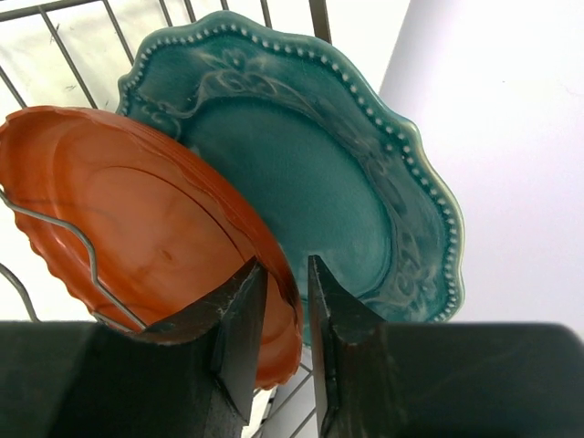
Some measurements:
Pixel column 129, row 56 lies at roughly 8.5 in from the camera.
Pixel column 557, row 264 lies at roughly 10.7 in from the camera.
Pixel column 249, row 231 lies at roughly 5.3 in from the camera.
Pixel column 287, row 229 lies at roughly 7.4 in from the camera.
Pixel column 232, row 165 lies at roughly 7.3 in from the camera.
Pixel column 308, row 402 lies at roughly 16.8 in from the camera.
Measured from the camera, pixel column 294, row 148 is 6.3 in away.
